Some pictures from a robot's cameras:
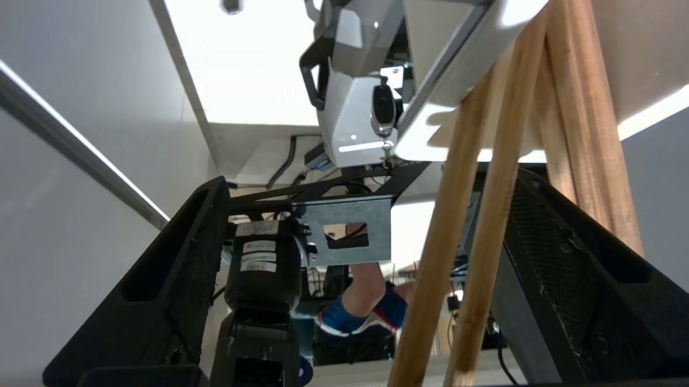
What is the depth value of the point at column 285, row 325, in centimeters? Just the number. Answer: 37.7
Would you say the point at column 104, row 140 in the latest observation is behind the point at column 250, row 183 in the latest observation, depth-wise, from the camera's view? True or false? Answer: False.
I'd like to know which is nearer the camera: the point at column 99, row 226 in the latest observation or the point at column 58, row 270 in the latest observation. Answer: point at column 58, row 270 in the latest observation
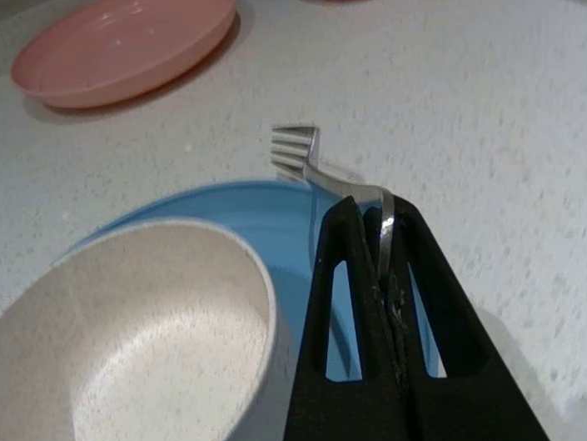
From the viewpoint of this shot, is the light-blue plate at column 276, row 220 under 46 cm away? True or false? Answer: True.
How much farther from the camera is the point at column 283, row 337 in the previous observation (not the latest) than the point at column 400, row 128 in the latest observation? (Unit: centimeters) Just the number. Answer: 5.9
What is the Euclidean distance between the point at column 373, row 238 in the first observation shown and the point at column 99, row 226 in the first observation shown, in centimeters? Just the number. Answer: 34.4
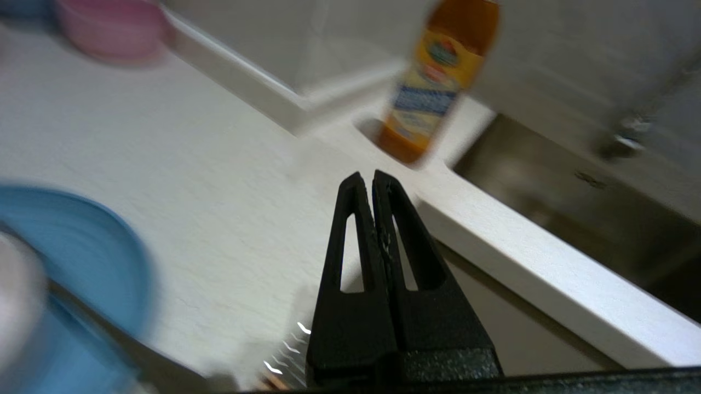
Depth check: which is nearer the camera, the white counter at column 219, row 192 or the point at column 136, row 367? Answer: point at column 136, row 367
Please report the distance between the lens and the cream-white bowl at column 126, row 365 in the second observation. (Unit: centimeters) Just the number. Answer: 23.5
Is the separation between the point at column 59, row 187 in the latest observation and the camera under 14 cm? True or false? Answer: False.
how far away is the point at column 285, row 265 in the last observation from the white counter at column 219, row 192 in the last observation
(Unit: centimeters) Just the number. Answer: 8.9
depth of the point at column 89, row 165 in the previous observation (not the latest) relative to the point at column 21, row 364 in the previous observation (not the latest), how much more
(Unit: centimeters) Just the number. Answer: 17.2
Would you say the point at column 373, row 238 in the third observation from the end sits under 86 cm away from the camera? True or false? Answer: True.
